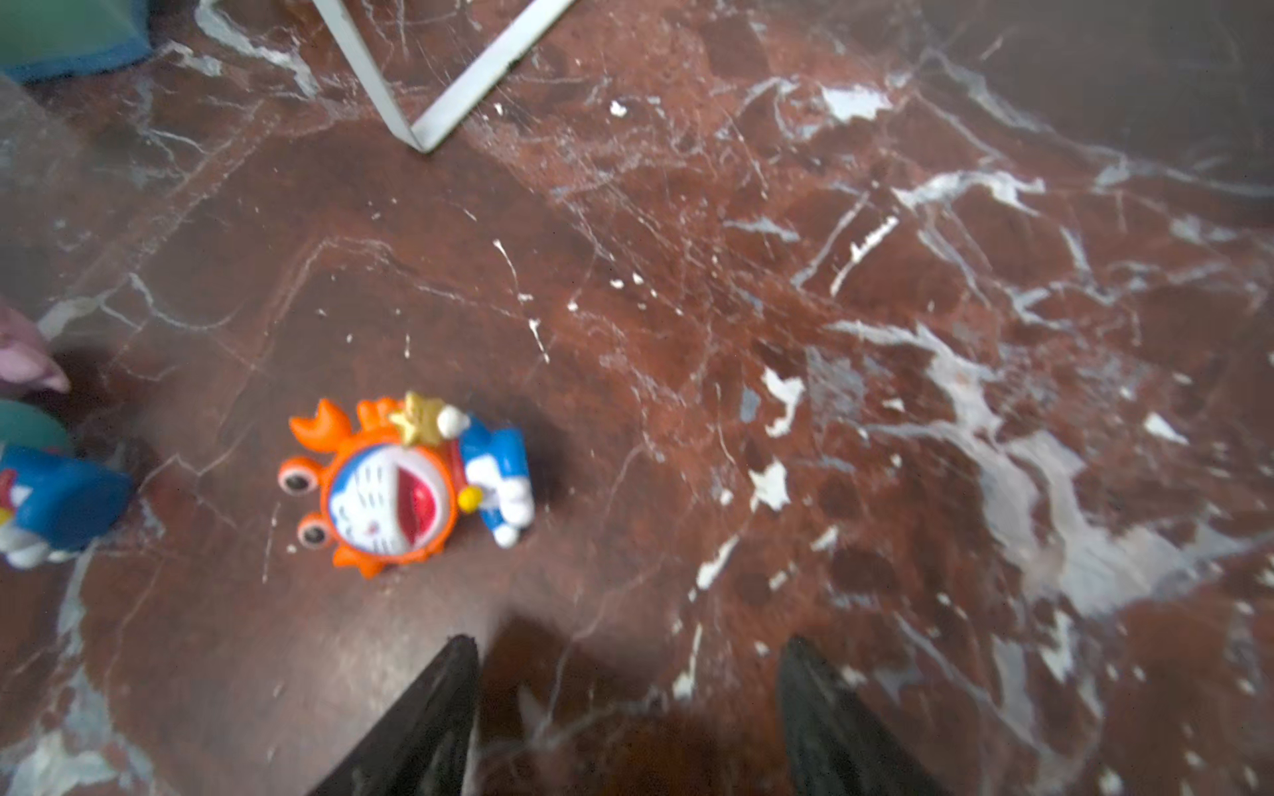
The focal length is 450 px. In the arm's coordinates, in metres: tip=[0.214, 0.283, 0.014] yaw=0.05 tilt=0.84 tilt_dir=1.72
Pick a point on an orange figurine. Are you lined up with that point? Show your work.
Orange figurine: at (400, 483)
Spot straight below the gripper: (619, 652)
Error right in the picture ≈ -0.041 m
Error up in the picture ≈ 0.032 m
Picture right, in the arm's axes = (cos(yaw), sin(yaw)) = (cos(0.05), sin(0.05)) = (0.999, 0.050)
Picture up, in the arm's axes = (-sin(yaw), cos(yaw)) = (-0.050, 0.999)
Move = error right × picture right + error up × picture up = -0.041 × (0.999, 0.050) + 0.032 × (-0.050, 0.999) = (-0.043, 0.030) m
New position = tip + move = (0.214, 0.283) + (-0.043, 0.030) = (0.171, 0.313) m
Length of the move = √((-0.043)² + 0.030²) = 0.052 m
Lined up (within 0.02 m)? 0.052 ≥ 0.02, so no
